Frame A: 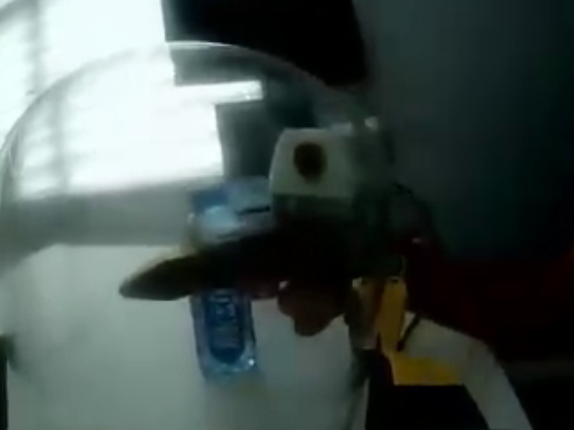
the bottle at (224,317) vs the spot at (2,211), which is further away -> spot at (2,211)
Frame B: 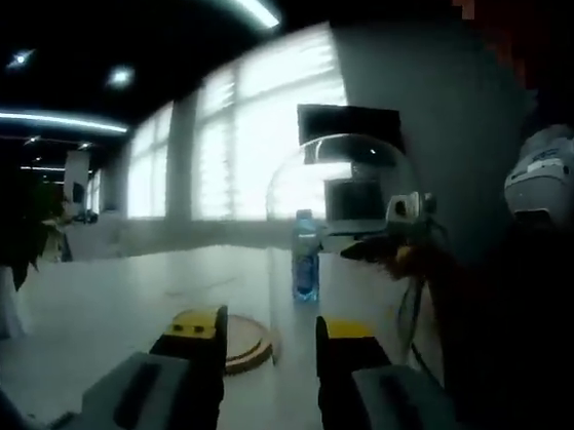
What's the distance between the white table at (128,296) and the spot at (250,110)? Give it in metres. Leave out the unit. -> 1.971
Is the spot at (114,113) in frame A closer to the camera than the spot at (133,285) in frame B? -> nope
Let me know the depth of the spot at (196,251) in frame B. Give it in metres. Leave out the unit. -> 1.198
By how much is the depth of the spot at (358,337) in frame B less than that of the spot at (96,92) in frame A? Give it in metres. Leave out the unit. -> 1.407
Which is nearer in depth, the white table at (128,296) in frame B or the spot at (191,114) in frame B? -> white table at (128,296) in frame B
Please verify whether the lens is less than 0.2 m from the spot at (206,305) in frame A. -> nope
